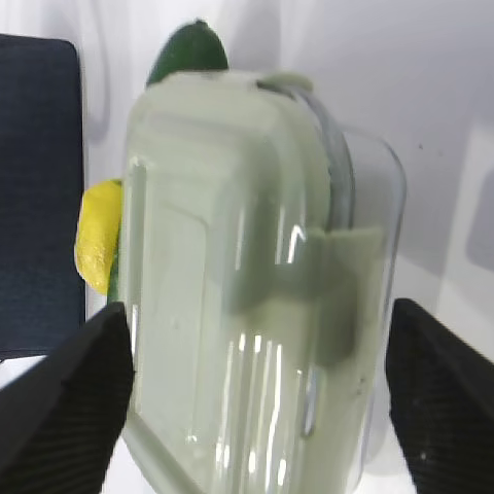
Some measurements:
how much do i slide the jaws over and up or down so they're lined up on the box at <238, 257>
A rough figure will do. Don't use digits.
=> zero centimetres to the left; two centimetres up
